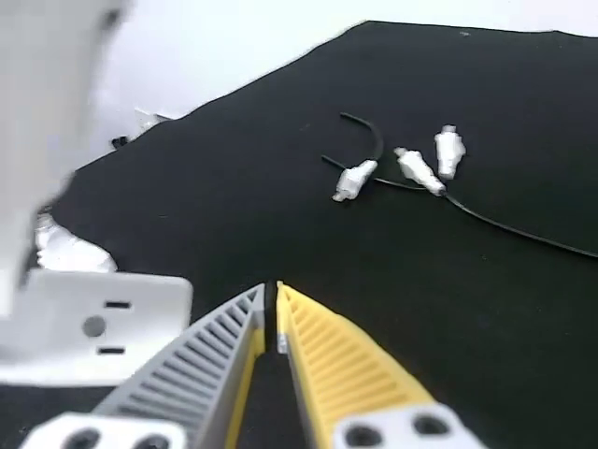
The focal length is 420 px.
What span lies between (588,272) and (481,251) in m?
0.059

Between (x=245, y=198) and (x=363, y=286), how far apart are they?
139mm

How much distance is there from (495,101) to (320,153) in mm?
188

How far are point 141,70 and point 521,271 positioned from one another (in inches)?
50.53

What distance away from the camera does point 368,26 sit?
2.190ft

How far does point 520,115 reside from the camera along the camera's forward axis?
0.400m

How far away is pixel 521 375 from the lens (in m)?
0.212

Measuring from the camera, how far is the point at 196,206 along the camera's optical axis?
0.365 meters

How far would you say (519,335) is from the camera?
9.01 inches

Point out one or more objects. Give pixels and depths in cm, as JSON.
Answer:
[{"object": "plain white wall", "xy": [234, 36], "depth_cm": 98.0}]

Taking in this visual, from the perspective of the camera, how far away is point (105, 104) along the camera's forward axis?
5.084ft

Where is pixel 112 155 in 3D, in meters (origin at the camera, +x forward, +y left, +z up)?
(0.461, 0.191, 0.070)

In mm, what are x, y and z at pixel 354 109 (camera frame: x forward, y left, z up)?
(458, -71, 119)

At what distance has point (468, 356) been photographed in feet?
0.735

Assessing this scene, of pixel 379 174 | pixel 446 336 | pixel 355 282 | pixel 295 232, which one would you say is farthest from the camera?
pixel 379 174

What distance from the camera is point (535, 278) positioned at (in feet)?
0.841

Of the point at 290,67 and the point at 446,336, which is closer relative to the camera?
the point at 446,336

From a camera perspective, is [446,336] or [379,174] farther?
[379,174]
